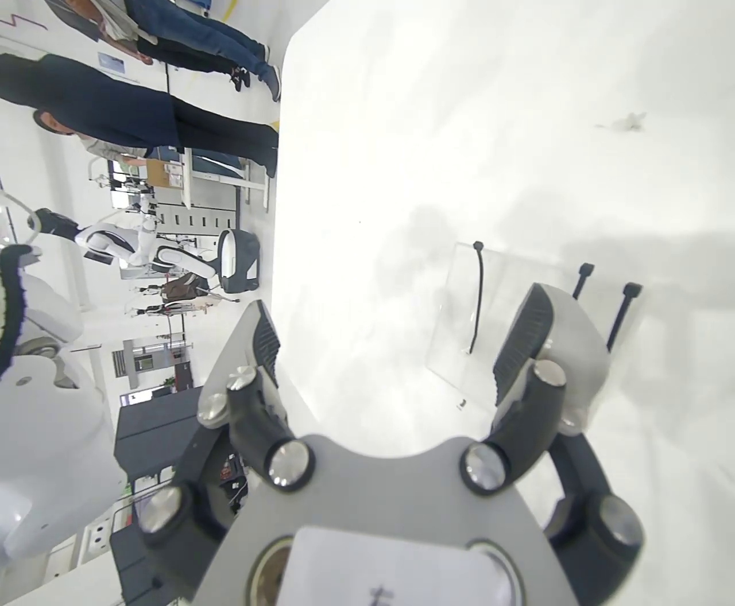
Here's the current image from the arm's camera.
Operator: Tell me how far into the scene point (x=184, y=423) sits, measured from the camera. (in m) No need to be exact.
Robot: Roughly 3.80m from the viewpoint.
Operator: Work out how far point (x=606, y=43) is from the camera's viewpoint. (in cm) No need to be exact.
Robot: Close to 13cm.
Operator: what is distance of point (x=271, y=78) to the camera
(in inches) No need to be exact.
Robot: 82in, roughly.
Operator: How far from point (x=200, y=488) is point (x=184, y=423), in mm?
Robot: About 5200mm.
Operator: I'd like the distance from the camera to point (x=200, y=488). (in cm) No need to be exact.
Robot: Point (x=200, y=488) sits about 6cm away.
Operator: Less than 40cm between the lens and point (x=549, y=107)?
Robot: Yes.
